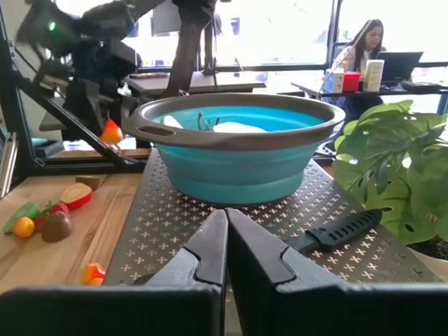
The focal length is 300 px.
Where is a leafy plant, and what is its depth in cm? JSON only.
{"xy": [413, 164], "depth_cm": 24.4}
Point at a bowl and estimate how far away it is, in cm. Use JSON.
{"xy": [231, 168], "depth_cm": 24.1}
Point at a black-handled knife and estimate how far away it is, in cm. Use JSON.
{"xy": [327, 237], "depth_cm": 22.2}
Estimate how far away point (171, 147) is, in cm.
25.0
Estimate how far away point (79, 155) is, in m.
0.801
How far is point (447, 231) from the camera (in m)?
0.229
